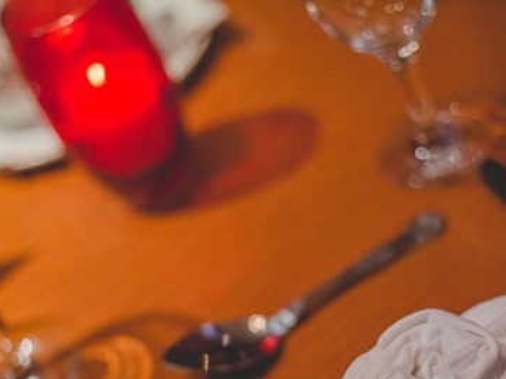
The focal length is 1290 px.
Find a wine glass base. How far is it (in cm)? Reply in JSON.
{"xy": [435, 151], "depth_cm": 76.2}
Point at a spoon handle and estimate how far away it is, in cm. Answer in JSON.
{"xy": [358, 270], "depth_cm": 71.1}
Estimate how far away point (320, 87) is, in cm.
85.6
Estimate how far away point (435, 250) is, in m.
0.703
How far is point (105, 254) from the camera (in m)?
0.804
